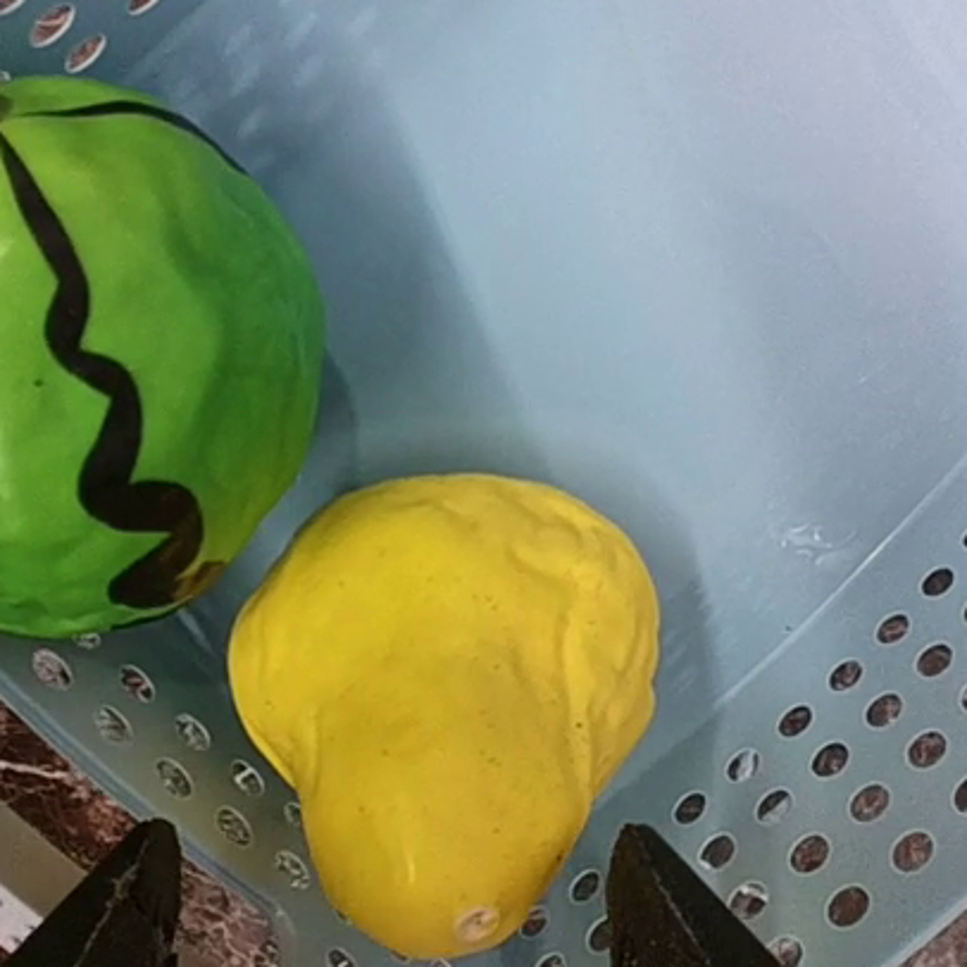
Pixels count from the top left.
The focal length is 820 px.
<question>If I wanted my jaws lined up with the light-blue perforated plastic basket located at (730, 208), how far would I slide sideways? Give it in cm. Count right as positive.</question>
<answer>+7</answer>
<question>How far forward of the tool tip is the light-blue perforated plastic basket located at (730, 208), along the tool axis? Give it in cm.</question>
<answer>10</answer>
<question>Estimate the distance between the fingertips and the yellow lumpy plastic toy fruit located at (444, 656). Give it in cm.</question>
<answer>3</answer>
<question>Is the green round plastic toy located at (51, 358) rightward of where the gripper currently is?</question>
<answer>Nope.</answer>
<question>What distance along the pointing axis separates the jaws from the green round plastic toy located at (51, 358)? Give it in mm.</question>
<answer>13</answer>
